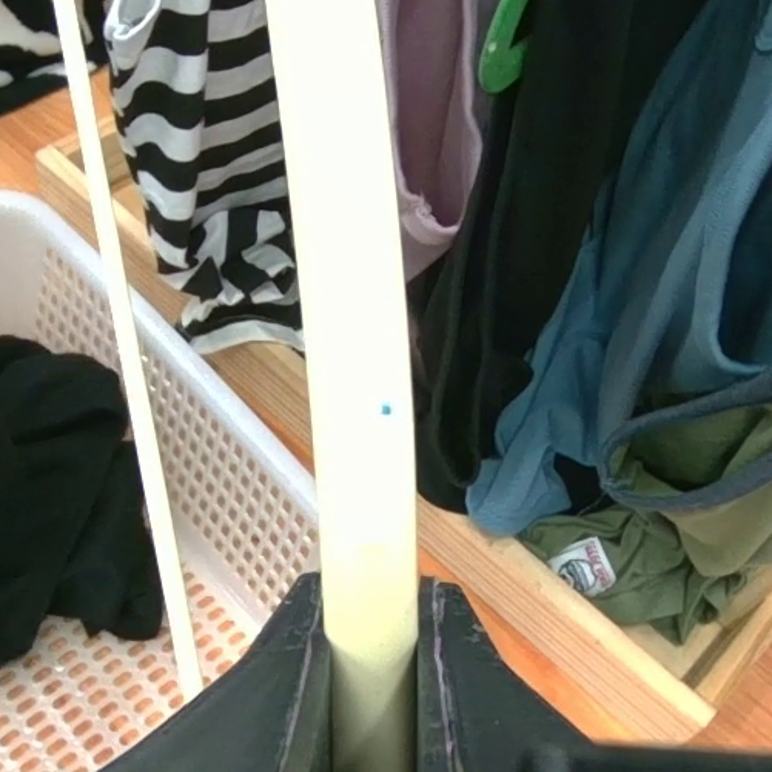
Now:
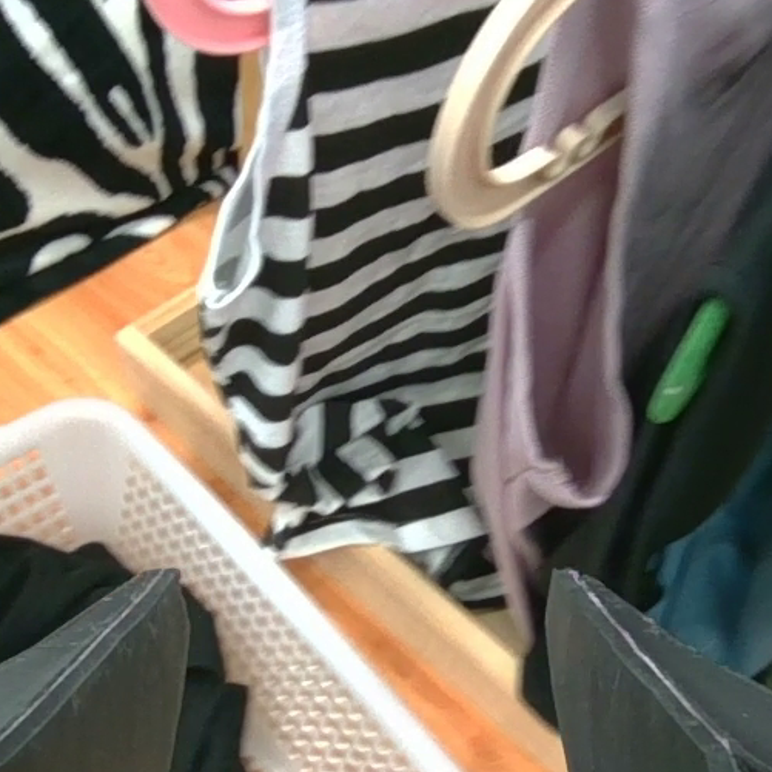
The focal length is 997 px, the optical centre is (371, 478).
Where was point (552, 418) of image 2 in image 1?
[420, 162]
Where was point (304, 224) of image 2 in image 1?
out of view
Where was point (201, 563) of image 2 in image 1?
[111, 343]
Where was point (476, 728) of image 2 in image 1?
hidden
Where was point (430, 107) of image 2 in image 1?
out of view
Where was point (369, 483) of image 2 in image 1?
[269, 279]
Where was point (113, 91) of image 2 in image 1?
out of view
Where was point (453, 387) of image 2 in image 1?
hidden
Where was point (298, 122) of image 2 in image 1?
out of view
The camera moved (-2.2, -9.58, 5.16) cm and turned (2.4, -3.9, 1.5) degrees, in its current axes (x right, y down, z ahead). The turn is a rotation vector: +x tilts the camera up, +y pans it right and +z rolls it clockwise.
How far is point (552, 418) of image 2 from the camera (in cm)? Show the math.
Same point in image 1: (420, 162)
Lens distortion: small
With the camera's turn undone = (420, 162) rotated by (-2.4, 3.9, -1.5) degrees = (480, 204)
Parallax in y = 204 - 418 = -214 px
Pixels from centre = 204 - 478 = -274 px
Depth = (focal length * move down - pixels from centre * move ahead) / parallax = (997 * (-9.58) - (-274) * 5.16) / (-214) = (-9551.26 - (-1413.84)) / (-214) = -8137.42 / (-214) = 38.0 cm
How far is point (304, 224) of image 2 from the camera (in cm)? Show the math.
Same point in image 1: out of view, so can't triangulate
Depth by eye: about 37.8 cm
